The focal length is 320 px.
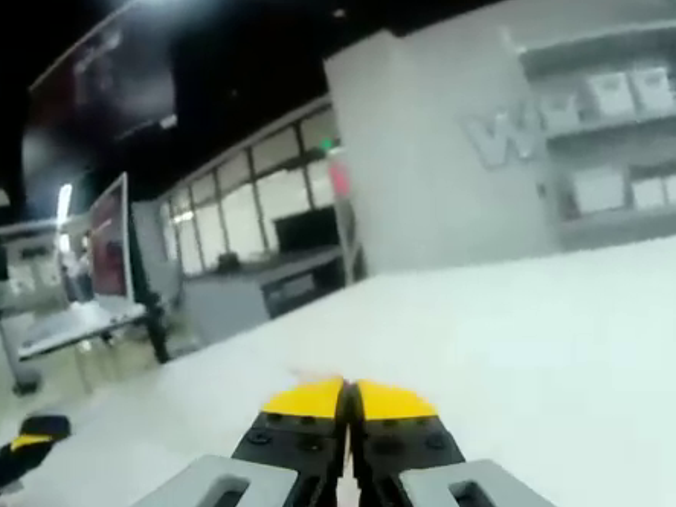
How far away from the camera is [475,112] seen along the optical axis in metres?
2.388

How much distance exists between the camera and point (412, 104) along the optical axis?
103.59 inches

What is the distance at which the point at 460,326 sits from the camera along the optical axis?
0.537 m

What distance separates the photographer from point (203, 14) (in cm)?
192.1

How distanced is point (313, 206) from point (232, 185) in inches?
56.82

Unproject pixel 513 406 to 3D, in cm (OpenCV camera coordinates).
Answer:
(17.8, 16.0, 27.0)

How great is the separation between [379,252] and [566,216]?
1703mm

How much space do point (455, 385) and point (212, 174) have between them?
16.514 ft

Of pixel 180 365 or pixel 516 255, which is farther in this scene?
pixel 516 255

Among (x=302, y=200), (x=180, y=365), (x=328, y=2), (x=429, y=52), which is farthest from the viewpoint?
(x=302, y=200)

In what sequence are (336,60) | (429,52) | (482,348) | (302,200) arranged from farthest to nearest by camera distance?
(302,200), (336,60), (429,52), (482,348)

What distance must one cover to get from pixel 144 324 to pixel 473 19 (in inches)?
125.28

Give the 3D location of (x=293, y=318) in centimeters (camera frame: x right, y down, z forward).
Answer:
(-11.6, 17.2, 83.8)

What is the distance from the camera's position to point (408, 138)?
2.713 meters

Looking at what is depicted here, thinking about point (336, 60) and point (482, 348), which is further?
point (336, 60)

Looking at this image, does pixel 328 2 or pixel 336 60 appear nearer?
pixel 328 2

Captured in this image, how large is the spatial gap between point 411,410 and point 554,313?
50.2 cm

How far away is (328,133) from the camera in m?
3.661

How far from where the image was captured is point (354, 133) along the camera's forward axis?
2896 millimetres

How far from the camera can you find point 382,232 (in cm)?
297.1

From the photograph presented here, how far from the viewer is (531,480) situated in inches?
6.60

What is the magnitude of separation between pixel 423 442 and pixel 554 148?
272.5 centimetres

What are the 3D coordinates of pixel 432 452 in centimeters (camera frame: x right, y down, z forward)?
(2.3, 5.0, 6.7)
